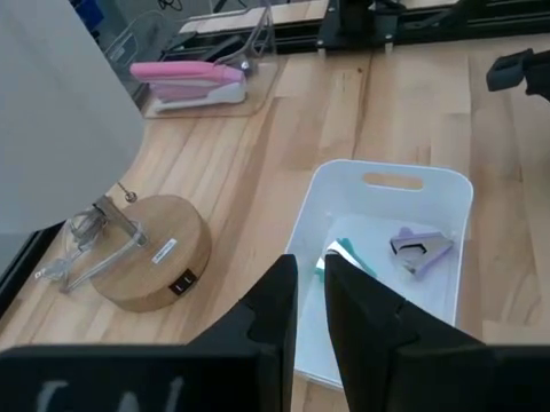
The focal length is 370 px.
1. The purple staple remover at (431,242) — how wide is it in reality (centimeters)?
Around 4.3 centimeters across.
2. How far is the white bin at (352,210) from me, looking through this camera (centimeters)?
40.3 centimeters.
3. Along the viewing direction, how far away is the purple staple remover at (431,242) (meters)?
Close to 0.359 meters.
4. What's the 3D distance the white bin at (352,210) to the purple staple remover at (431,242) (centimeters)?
It comes to 8.7 centimeters.
